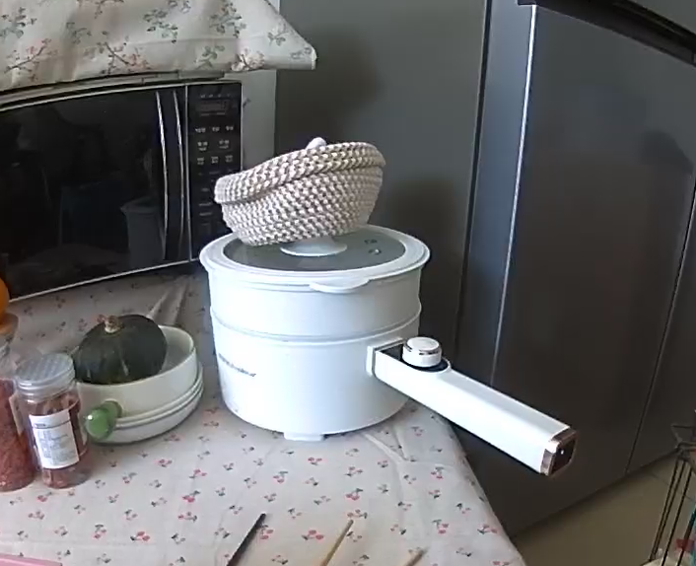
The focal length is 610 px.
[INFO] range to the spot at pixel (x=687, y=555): 0.482 meters.
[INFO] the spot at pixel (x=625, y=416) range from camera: 0.900 meters.
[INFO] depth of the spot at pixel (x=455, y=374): 0.519 meters.
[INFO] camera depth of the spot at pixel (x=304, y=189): 0.566 meters.
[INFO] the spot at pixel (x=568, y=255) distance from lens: 0.703 meters.
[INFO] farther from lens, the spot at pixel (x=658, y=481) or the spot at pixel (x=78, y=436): The spot at pixel (x=658, y=481).
